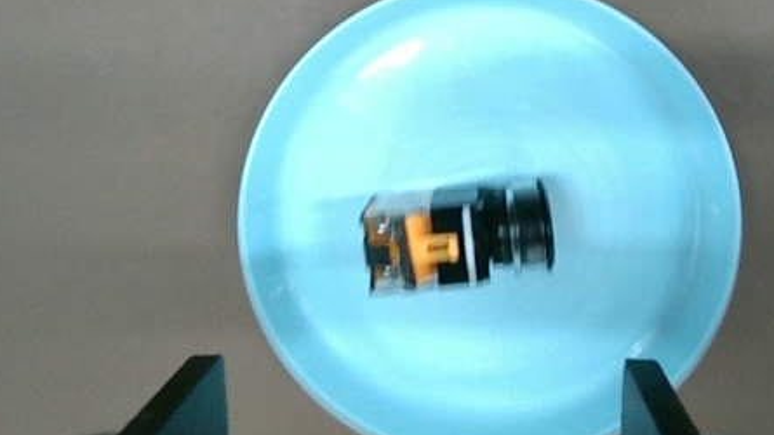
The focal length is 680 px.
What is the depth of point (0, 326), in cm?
28.2
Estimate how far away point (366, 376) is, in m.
0.269
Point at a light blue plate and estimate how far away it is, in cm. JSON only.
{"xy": [467, 80], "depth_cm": 25.4}
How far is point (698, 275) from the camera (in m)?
0.254
